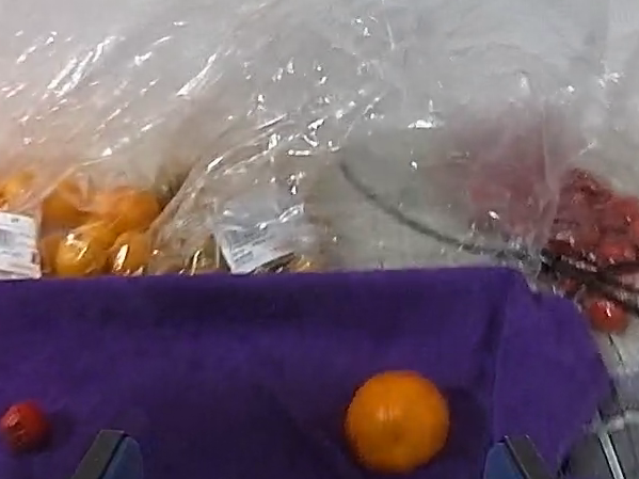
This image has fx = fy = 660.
Query: With a barrier placed midway between the glossy orange near 397,415 and the small red fruit near 24,425, which side of it in the image, right or left, would the arm reach to grab the small red fruit near 24,425?
a: right
b: left
Result: b
Query: In a selfie-style mirrored version of this photo, is the small red fruit near 24,425 on the left side?
a: yes
b: no
Result: b
